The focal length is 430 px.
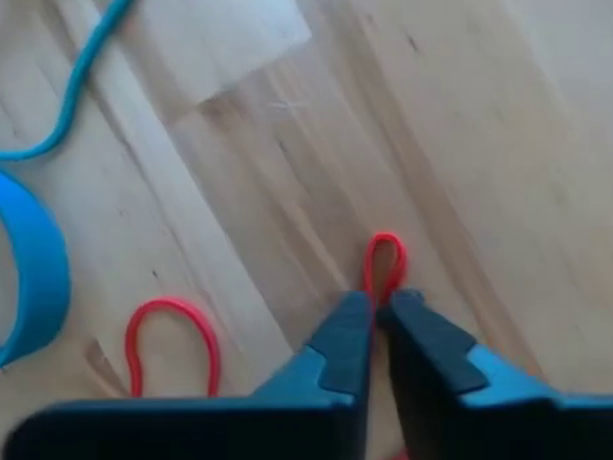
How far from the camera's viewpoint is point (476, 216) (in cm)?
10.0

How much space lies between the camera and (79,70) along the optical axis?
10.9 centimetres

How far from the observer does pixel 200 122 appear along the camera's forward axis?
0.353 feet

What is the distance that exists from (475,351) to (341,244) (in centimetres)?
4.4

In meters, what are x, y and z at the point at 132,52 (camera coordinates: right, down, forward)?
(-0.042, -0.043, 0.109)

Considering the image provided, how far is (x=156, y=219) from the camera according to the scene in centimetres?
11.0

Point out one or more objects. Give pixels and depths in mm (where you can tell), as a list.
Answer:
- wooden table [547,151]: 98 mm
- red rubber band [383,263]

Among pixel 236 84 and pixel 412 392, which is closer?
pixel 412 392

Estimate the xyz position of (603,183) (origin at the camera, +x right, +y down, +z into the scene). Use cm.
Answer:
(7.1, -1.1, 9.6)

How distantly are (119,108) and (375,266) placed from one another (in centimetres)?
7.4

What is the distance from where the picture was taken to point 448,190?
10.1 centimetres

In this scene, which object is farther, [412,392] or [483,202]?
[483,202]

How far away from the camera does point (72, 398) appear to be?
11.4cm

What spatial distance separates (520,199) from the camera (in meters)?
0.10

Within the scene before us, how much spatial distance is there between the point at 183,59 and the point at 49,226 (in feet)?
0.17

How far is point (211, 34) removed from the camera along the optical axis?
0.350ft

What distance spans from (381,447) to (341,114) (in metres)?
0.08
